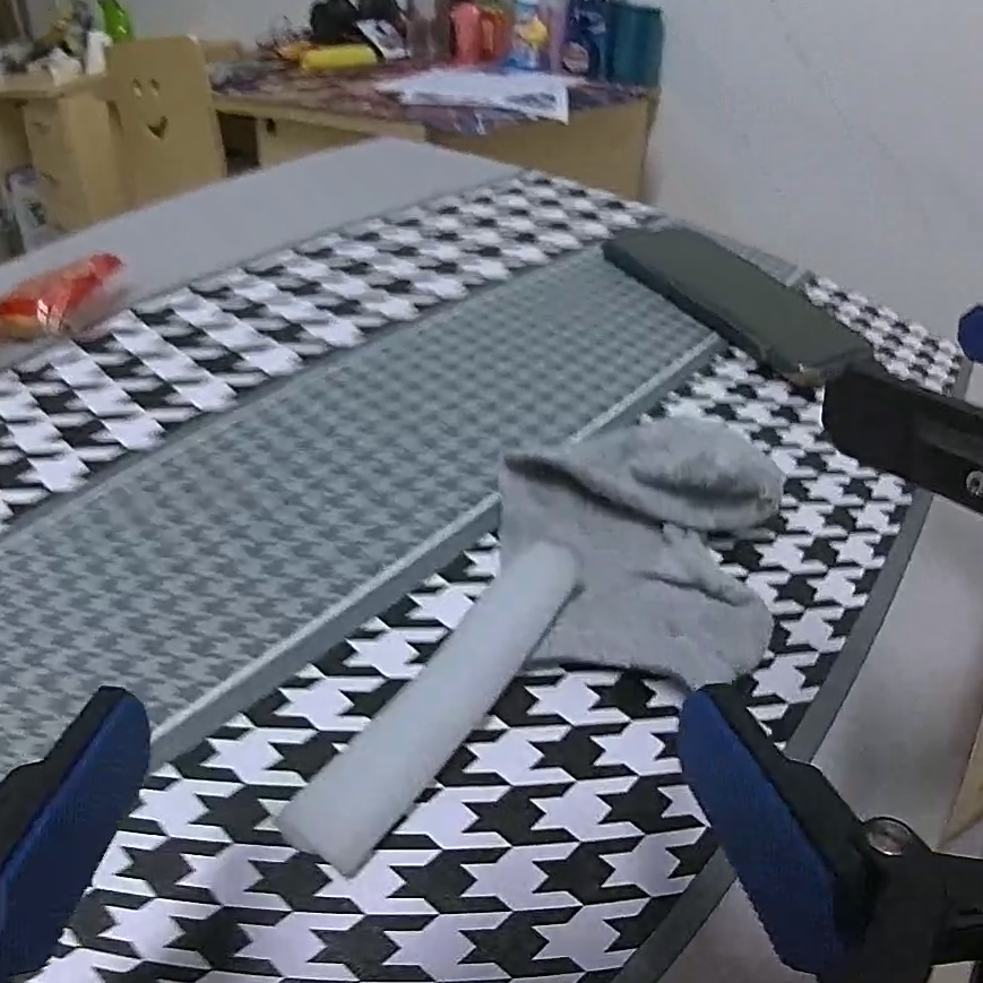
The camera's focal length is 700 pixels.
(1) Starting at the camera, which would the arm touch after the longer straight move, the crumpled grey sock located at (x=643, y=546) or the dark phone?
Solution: The dark phone.
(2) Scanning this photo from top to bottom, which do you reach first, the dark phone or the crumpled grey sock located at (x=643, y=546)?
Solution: The dark phone.
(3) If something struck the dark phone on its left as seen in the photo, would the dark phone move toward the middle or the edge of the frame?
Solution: The edge.
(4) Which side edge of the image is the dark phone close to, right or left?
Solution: Right.
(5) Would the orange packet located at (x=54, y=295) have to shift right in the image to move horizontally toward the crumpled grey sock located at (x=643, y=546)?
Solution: Yes.
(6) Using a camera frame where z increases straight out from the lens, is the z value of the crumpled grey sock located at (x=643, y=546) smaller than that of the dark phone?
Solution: Yes.
